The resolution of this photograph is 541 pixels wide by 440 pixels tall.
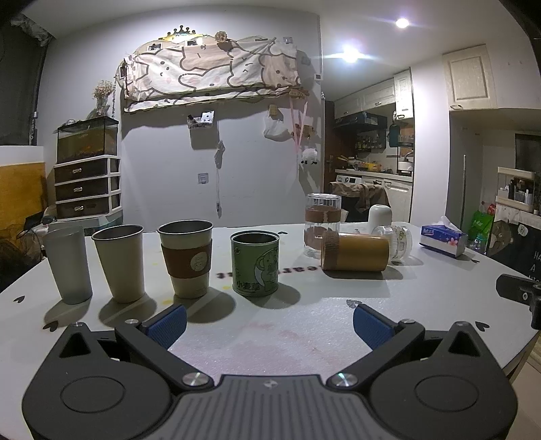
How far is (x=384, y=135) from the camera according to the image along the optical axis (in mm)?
2535

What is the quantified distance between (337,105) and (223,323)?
132.48 inches

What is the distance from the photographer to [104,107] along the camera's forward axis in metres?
0.881

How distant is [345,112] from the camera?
2722 mm

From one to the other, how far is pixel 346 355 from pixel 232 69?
1263 mm

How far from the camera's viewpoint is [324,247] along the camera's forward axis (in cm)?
41.0

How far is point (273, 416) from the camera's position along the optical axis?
4.9 cm

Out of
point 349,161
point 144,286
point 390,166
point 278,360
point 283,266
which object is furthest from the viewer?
point 349,161

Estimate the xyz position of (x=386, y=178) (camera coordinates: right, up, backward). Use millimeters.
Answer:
(1101, 653, -2126)

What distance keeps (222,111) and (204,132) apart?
0.451ft

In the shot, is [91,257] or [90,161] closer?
[91,257]

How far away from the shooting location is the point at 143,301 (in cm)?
31.8

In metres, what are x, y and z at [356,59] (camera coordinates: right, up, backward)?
(0.710, 1.533, -1.535)

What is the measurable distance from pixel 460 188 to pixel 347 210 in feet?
3.186

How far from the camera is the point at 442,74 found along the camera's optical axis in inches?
44.74

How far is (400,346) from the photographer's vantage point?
7.3 cm

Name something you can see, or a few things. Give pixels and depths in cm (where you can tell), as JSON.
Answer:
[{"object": "brown bamboo cup", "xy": [354, 252], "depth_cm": 39.6}, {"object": "grey tumbler", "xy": [67, 264], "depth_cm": 27.1}, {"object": "metal cup", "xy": [119, 262], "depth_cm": 28.7}, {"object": "cork band", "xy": [323, 217]}, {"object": "sleeved cup", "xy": [187, 257], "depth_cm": 30.8}, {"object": "clear plastic cup", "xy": [396, 242]}]
